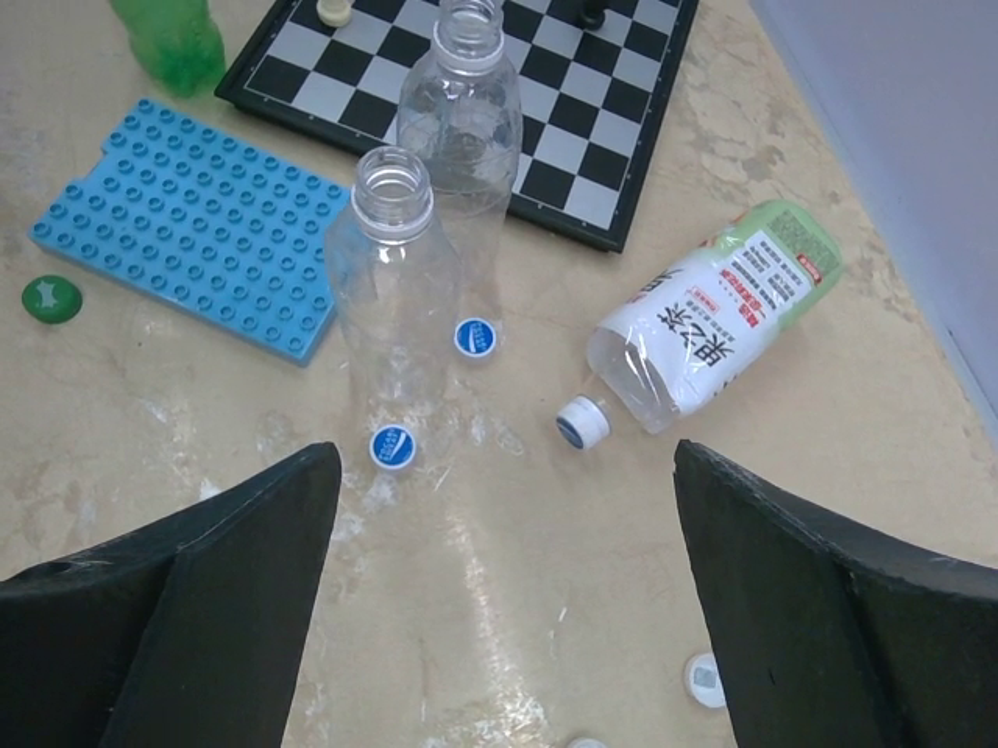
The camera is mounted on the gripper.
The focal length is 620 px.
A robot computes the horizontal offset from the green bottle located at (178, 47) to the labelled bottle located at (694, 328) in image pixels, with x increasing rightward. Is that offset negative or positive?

positive

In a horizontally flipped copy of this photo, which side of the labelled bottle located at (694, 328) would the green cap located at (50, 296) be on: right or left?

right

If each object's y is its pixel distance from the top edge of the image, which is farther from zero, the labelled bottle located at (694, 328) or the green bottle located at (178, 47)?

the labelled bottle

